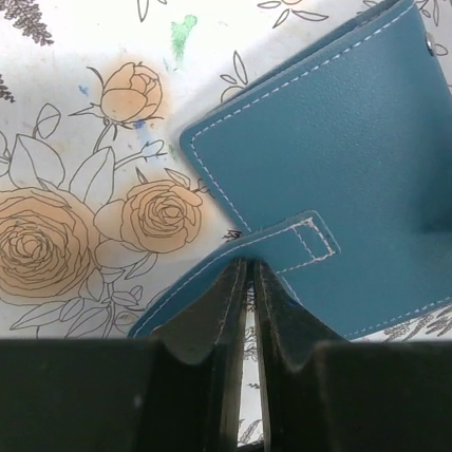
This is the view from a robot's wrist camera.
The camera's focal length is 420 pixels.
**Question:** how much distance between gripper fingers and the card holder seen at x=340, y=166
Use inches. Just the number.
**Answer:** 2.0

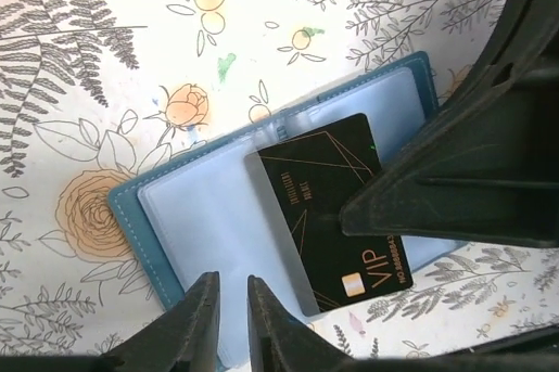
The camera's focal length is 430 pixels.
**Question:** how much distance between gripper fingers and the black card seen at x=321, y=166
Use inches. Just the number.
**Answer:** 2.7

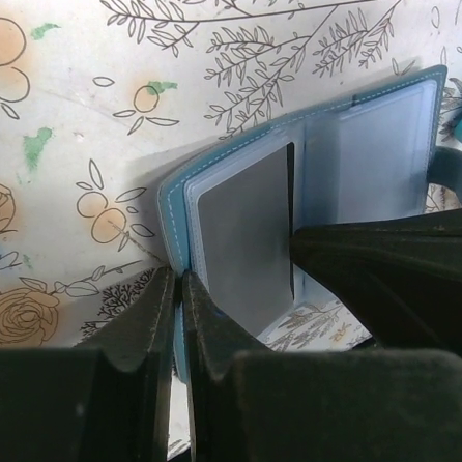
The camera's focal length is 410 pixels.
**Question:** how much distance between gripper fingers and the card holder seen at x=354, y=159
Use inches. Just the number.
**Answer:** 3.6

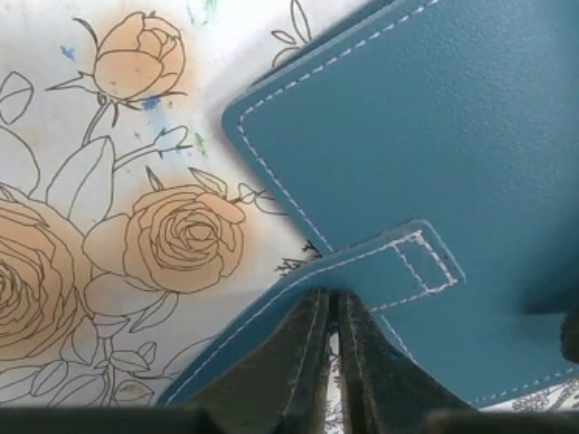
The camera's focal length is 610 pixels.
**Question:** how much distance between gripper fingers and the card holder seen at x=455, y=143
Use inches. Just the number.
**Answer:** 2.0

